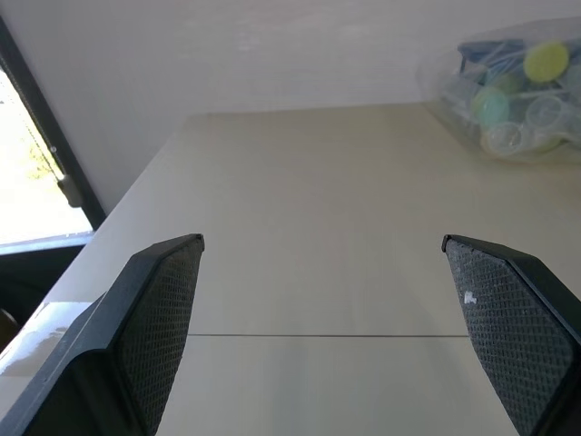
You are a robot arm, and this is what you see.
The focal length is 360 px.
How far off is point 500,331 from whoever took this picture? 7.6 cm or so.
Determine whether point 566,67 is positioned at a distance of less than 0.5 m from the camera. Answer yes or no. Yes.
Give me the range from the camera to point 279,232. 32.6 cm.
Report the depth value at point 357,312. Estimated at 24.4 cm.
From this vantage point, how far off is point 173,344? 7.8 cm or so.
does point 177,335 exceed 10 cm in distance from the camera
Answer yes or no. No.
